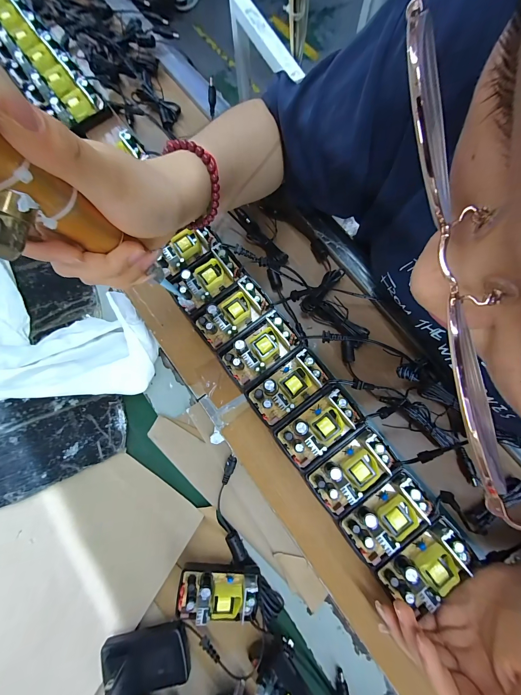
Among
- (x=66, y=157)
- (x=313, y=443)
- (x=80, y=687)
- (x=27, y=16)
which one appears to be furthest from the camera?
(x=27, y=16)

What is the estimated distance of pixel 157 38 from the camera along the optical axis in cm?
42.3

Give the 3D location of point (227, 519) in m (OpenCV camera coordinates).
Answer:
(-0.036, 0.190, 0.295)

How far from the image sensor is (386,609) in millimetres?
212

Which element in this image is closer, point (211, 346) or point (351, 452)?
point (351, 452)

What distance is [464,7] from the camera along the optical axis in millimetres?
145

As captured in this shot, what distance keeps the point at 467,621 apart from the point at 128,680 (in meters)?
0.31

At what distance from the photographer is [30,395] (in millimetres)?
289

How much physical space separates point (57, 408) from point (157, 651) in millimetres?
274

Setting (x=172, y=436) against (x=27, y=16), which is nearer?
(x=172, y=436)

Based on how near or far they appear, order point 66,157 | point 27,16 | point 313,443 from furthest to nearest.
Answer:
point 27,16, point 313,443, point 66,157

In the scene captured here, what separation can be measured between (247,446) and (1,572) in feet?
1.04

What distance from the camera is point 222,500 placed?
0.30m

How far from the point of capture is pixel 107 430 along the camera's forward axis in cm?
32.5

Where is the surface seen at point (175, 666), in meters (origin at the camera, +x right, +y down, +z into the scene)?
(-0.082, 0.308, 0.258)

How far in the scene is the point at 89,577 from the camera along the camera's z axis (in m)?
0.29

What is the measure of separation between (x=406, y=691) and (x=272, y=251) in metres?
0.46

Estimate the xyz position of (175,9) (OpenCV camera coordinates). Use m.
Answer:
(-0.474, -1.879, 1.483)

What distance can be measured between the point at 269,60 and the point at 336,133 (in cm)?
41.0

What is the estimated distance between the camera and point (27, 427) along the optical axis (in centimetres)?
32.6

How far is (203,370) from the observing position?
0.941 feet

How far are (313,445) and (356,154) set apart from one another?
0.26 m

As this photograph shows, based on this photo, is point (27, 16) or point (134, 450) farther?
point (27, 16)
